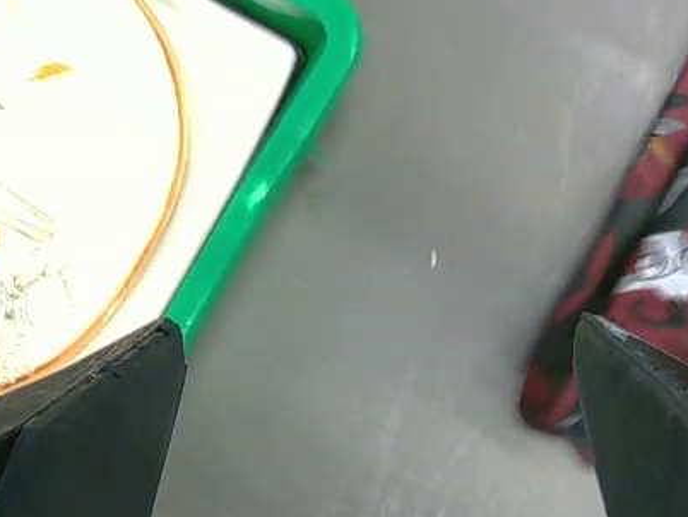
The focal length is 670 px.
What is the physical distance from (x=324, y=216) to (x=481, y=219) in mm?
66

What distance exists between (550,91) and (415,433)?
0.151m

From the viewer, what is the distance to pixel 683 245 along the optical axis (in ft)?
0.840

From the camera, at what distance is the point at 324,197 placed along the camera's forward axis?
28.6 cm

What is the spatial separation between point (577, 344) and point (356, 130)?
0.532ft

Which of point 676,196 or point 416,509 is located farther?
point 416,509

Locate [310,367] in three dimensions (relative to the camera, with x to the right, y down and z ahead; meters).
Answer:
(-0.014, 0.046, 0.287)

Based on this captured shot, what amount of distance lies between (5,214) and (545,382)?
235mm

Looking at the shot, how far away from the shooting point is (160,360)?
136 mm

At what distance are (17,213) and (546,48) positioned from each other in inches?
9.11

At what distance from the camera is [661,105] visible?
0.259m

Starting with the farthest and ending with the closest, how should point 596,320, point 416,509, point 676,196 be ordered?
point 416,509 > point 676,196 > point 596,320

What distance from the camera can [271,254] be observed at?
29.0 centimetres

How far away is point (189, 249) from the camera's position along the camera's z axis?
273mm

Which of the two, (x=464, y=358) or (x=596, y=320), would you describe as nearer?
(x=596, y=320)

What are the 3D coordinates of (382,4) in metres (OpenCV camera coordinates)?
(0.016, -0.108, 0.281)

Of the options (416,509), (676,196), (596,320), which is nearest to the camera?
(596,320)

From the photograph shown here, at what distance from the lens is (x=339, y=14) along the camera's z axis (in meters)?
0.222

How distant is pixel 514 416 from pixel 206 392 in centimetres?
13.2

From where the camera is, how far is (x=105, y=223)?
0.904 feet

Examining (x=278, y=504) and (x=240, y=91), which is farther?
(x=278, y=504)

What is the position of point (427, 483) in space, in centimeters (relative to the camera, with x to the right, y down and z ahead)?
(3.4, 9.3, 27.7)

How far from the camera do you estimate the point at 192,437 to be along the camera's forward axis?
0.297 m
